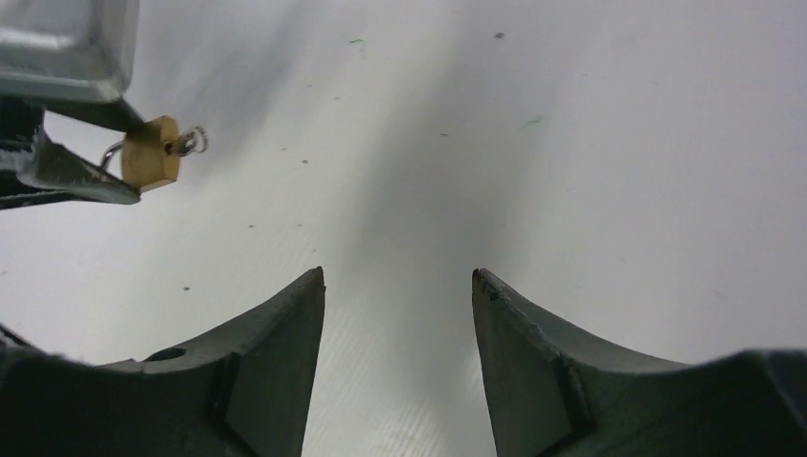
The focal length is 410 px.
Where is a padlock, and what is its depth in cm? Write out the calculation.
Location: (149, 151)
Edges: (148, 122), (152, 188)
Apparent span = √((152 - 148)² + (188 - 122)²) = 66 px
Actual span ≈ 3.6 cm
Depth = focal length × actual span / apparent span = 410 × 3.6 / 66 = 22.4 cm
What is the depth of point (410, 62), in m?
0.289
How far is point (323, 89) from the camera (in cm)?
29.4
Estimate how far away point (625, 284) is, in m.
0.261
